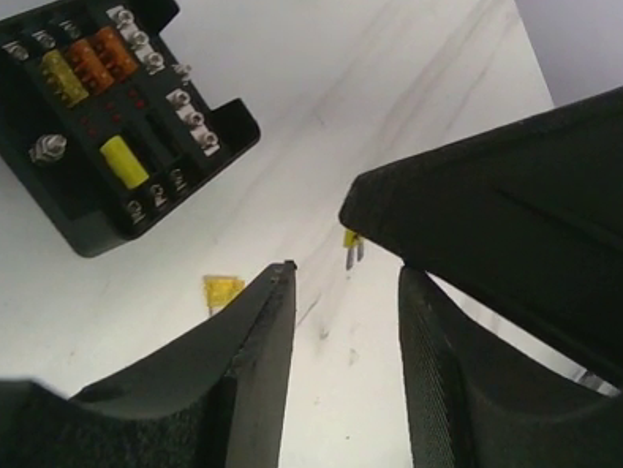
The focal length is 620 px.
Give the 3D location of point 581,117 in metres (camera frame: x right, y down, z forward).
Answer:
(0.053, -0.023, 0.118)

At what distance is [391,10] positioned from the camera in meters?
0.426

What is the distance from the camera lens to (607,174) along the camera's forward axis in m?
0.117

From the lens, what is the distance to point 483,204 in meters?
0.129

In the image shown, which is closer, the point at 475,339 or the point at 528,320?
the point at 475,339

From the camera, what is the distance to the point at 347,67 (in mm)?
377

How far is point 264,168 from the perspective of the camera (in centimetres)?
31.2

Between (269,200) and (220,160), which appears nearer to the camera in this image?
(220,160)

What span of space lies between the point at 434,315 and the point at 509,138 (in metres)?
0.042

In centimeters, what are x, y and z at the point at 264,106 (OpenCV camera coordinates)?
(-2.4, -6.7, 32.2)

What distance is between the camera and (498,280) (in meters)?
0.130

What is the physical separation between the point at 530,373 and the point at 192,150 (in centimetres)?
19.1

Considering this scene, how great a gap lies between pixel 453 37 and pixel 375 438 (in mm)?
314

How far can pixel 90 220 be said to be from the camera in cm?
21.7

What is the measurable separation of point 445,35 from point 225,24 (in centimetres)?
22.0

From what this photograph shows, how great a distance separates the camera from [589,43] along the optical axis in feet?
1.923

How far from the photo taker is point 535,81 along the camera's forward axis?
0.566 m

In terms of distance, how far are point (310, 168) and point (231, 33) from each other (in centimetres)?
8.1

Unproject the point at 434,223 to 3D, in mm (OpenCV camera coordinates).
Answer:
(27, -2, 135)

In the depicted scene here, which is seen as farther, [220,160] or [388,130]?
[388,130]

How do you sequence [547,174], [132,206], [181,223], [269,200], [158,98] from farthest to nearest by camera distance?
[269,200], [181,223], [158,98], [132,206], [547,174]

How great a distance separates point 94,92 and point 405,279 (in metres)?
0.146

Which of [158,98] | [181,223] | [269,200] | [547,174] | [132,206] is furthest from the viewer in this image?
[269,200]
